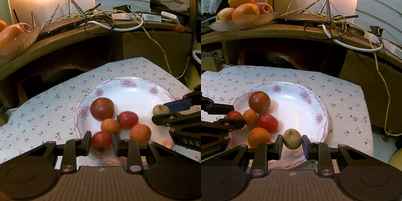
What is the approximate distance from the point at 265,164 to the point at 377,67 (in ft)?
1.06

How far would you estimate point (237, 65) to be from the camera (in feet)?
1.17

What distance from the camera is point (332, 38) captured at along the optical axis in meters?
0.24

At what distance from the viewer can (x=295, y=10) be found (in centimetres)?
41.2

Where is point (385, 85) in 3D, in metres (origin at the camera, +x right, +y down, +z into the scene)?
(0.240, -0.048, 0.269)

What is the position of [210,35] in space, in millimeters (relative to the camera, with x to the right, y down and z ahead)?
(-361, -278, 312)

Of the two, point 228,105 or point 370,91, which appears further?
point 370,91

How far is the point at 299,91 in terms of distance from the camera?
23.9 centimetres

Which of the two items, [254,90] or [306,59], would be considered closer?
[254,90]

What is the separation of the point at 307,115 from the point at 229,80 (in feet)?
0.85

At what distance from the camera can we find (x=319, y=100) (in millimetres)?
211

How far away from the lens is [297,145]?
128 mm

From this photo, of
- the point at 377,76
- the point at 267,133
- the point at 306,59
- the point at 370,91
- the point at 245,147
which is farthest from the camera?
the point at 306,59

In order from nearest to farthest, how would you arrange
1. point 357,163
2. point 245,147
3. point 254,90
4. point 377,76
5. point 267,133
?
point 357,163 < point 245,147 < point 267,133 < point 254,90 < point 377,76

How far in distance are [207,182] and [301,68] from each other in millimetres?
371

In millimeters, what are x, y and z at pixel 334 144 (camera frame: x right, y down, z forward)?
(59, 75, 188)

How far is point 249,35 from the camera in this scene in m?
0.27

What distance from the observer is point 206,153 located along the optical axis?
7.3 centimetres

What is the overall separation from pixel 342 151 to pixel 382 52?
30.9 centimetres

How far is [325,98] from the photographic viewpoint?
0.874ft

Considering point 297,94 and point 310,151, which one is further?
point 297,94

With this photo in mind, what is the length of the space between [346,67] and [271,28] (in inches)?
9.18

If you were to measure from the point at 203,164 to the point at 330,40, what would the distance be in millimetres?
312
